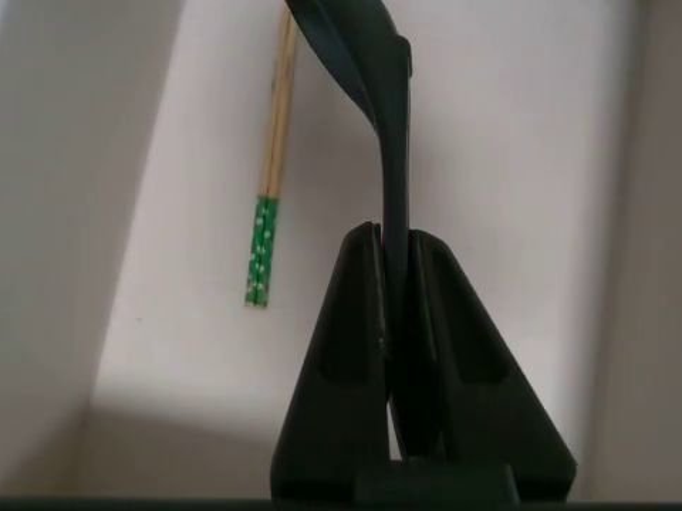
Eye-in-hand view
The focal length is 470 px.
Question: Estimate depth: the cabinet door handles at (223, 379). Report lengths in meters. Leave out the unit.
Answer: No cabinet door handles in view.

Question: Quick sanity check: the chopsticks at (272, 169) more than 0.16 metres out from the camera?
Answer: Yes.

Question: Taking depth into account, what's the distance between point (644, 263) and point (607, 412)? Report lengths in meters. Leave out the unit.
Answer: 0.094

